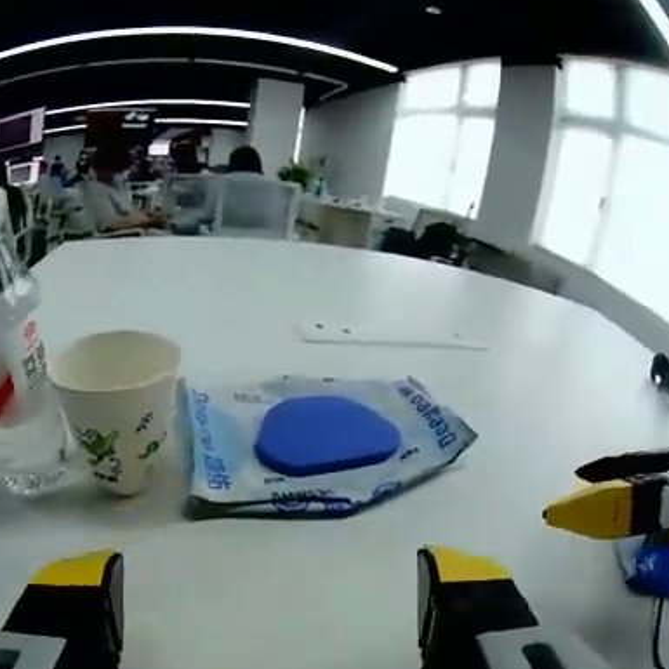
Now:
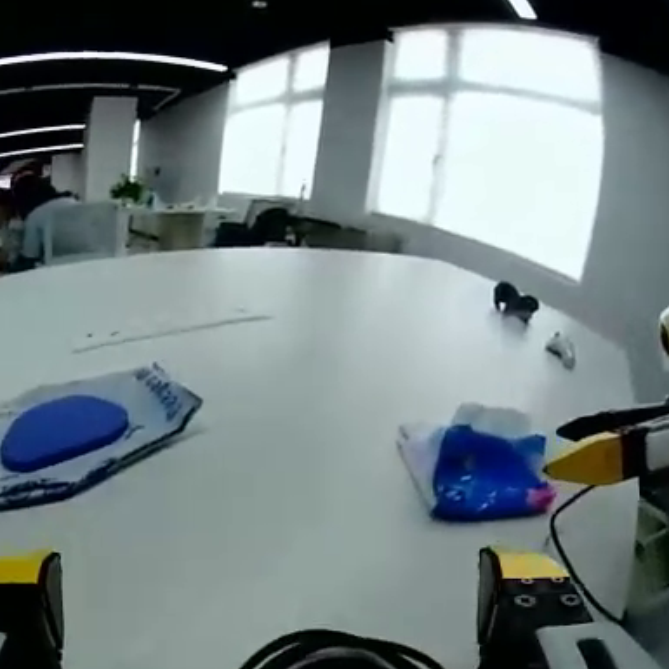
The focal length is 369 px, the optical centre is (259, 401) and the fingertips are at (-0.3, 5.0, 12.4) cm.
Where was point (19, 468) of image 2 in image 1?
[285, 470]
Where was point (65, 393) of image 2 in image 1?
[323, 391]
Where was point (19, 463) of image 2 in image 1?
[285, 464]
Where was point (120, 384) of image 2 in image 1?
[382, 395]
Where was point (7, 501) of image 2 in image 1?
[277, 509]
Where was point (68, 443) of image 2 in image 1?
[344, 454]
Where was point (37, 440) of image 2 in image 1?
[303, 441]
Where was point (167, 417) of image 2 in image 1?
[440, 445]
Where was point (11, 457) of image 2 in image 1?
[272, 455]
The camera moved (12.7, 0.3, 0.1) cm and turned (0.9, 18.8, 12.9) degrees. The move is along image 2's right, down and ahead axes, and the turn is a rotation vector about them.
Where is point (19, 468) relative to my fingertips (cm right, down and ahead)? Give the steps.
In image 1: (285, 470)
Lens distortion: too large to triangulate
Depth ≈ 22.6 cm
Right of the camera ≈ -17.5 cm
Down from the camera ≈ 4.9 cm
From the fingertips = (right, down, depth) - fingertips = (-17.5, 4.9, 22.6) - (-0.3, 5.0, 12.4) = (-17.2, -0.1, 10.2) cm
Would closing now pinch that exact spot? no
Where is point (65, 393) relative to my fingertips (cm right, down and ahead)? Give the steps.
In image 1: (323, 391)
Lens distortion: too large to triangulate
Depth ≈ 30.3 cm
Right of the camera ≈ -17.7 cm
Down from the camera ≈ -0.7 cm
From the fingertips = (right, down, depth) - fingertips = (-17.7, -0.7, 30.3) - (-0.3, 5.0, 12.4) = (-17.4, -5.7, 17.9) cm
Would closing now pinch that exact spot? no
